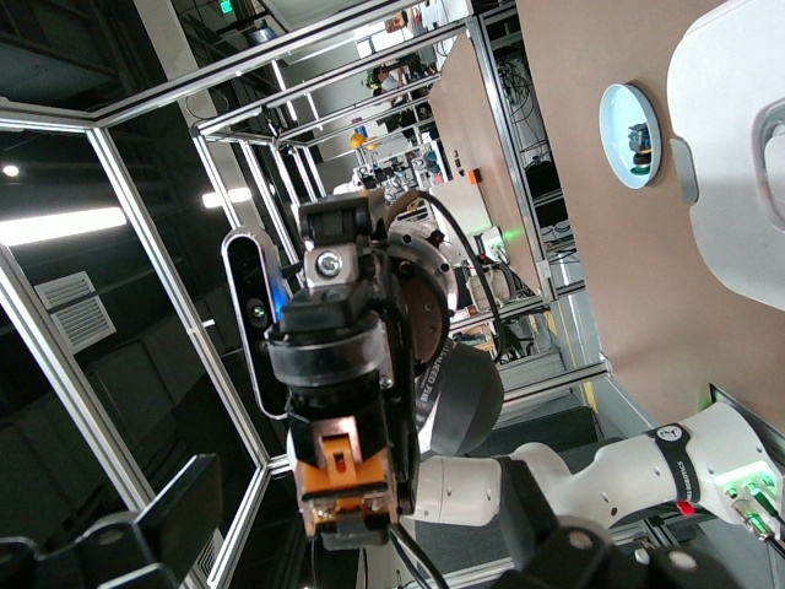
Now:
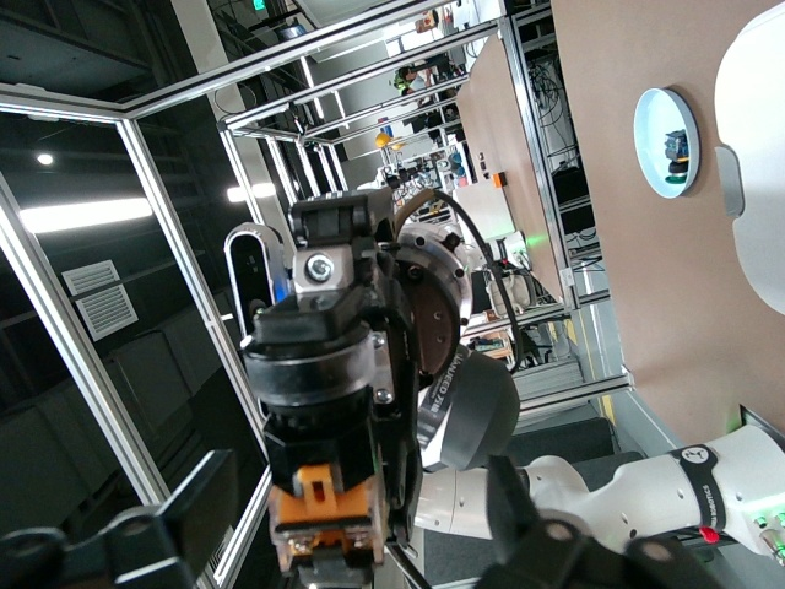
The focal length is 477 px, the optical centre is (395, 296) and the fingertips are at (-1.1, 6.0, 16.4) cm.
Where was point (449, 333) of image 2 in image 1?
[439, 323]
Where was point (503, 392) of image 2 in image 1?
[487, 379]
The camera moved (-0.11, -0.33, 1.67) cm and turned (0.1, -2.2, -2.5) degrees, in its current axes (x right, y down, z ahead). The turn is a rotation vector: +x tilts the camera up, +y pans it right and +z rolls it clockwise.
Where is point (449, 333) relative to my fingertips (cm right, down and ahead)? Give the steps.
Match in image 1: (439, 323)
Lens distortion: small
With the camera's turn undone = (439, 323) rotated by (-0.1, 2.2, 2.5) degrees = (456, 326)
Parallax in x = 456 - 449 = 7 px, too small to triangulate
Depth ~ 27.6 cm
Right of the camera = (x - centre x) * depth / focal length = (449 - 395) * 27.6 / 477 = 3.1 cm
Down from the camera = (y - centre y) * depth / focal length = (333 - 296) * 27.6 / 477 = 2.1 cm
From the fingertips = (right, down, depth) - fingertips = (3.1, 2.1, 27.6) - (-1.1, 6.0, 16.4) = (4.2, -3.9, 11.2) cm
Would the fingertips close on that exact spot? no
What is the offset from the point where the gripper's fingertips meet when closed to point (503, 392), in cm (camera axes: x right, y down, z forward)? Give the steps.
Match in image 1: (487, 379)
Lens distortion: small
With the camera's turn undone = (487, 379) rotated by (-0.1, 2.2, 2.5) degrees = (502, 385)
Parallax in y = 385 - 392 = -7 px, too small to triangulate
Depth ~ 36.9 cm
Right of the camera = (x - centre x) * depth / focal length = (503 - 395) * 36.9 / 477 = 8.4 cm
Down from the camera = (y - centre y) * depth / focal length = (392 - 296) * 36.9 / 477 = 7.4 cm
From the fingertips = (right, down, depth) - fingertips = (8.4, 7.4, 36.9) - (-1.1, 6.0, 16.4) = (9.5, 1.4, 20.5) cm
Would the fingertips close on that exact spot? no
